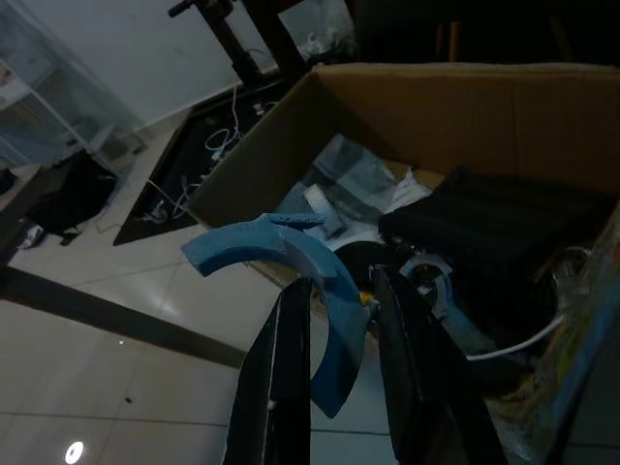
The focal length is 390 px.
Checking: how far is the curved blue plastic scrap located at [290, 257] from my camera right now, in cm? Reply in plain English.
11.6 centimeters from the camera.
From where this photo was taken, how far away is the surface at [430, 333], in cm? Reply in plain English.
It's roughly 7.9 centimeters from the lens.
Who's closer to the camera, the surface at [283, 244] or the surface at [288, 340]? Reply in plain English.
the surface at [288, 340]
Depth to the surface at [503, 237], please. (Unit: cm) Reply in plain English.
35.9 centimeters from the camera.
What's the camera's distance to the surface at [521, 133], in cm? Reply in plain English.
It's 39.1 centimeters away.
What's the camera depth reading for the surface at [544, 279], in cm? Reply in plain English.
About 34.2 centimeters.
